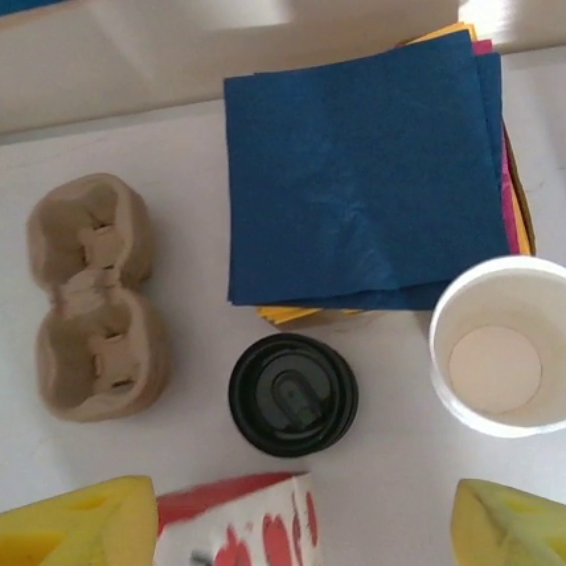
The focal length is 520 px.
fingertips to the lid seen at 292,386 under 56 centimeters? Yes.
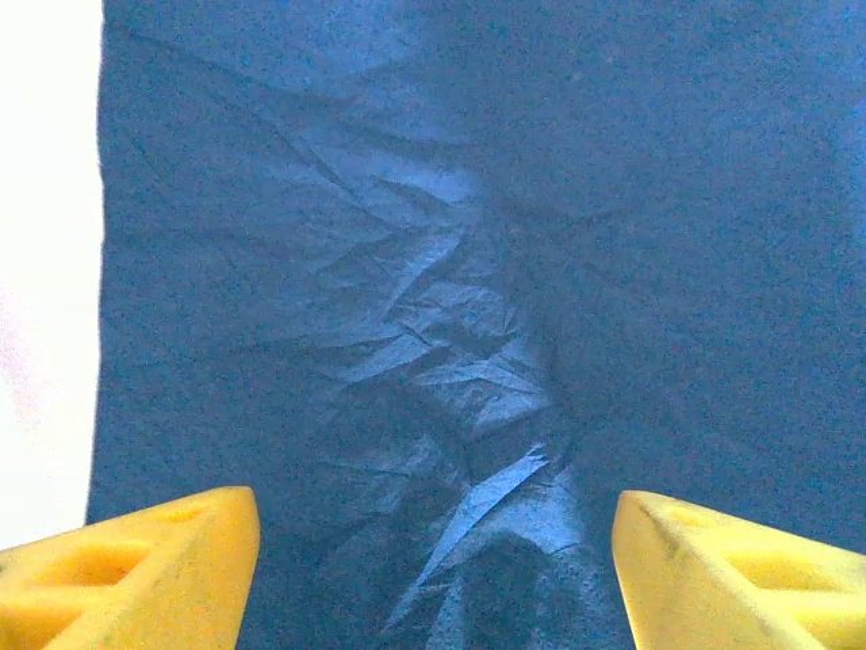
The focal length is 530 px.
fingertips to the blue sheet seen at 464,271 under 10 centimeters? Yes.
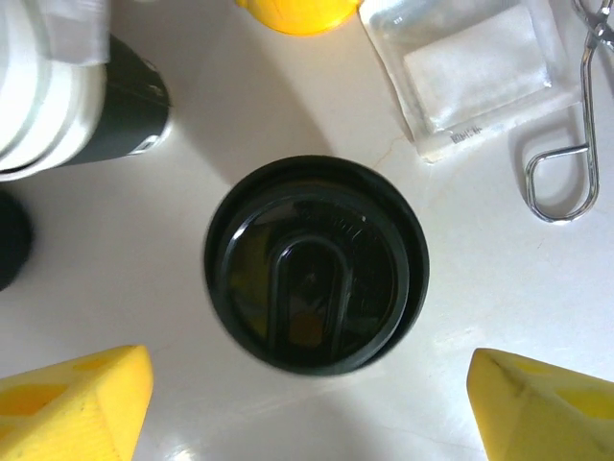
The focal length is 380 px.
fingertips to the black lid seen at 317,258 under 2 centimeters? No.
